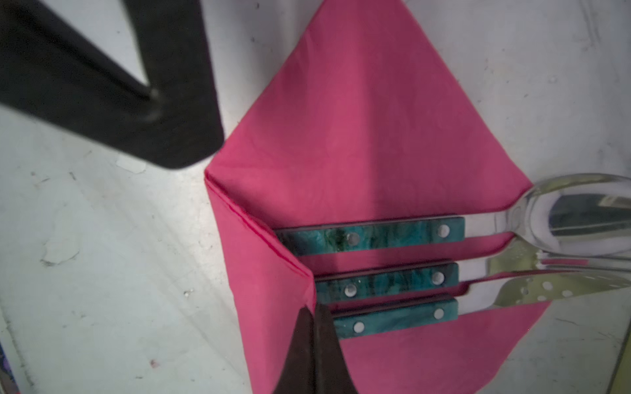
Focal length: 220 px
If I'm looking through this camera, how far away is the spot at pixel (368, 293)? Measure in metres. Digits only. 0.117
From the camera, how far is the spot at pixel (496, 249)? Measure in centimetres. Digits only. 13.0
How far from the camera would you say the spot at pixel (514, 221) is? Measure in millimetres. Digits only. 124
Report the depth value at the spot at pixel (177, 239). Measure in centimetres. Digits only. 11.2
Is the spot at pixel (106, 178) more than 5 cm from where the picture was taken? Yes
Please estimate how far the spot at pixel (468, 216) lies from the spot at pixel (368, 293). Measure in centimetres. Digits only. 6.4
